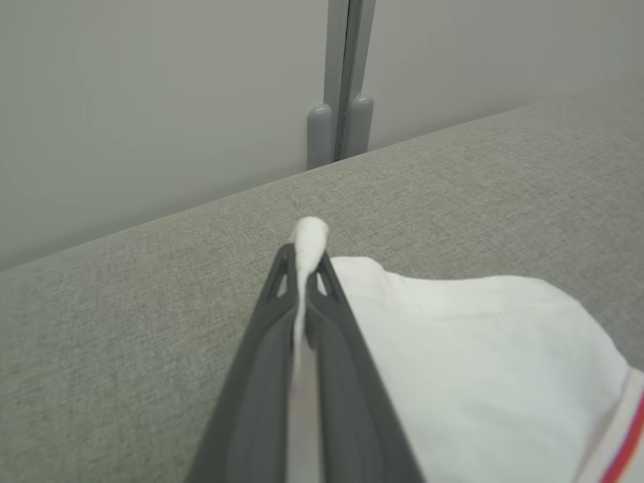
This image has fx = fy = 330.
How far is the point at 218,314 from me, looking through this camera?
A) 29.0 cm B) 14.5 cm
B
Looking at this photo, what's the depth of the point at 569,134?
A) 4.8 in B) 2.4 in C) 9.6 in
C
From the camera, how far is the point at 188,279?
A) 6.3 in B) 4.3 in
A
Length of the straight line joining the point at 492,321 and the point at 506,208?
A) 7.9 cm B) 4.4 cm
A
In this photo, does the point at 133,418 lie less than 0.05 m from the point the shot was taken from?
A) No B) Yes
A
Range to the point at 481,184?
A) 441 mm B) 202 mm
B
